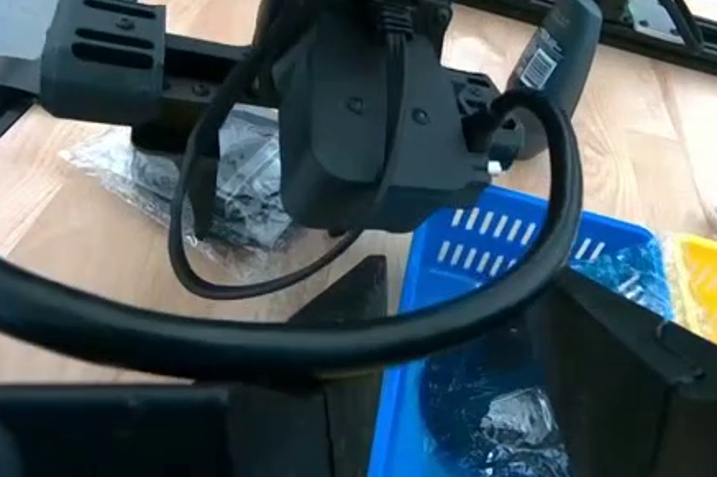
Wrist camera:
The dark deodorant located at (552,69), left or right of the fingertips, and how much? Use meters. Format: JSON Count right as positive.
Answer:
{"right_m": 0.073}
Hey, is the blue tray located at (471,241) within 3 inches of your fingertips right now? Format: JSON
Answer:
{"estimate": false}
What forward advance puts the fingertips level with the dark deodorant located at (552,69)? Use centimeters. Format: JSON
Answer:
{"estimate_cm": 20.6}
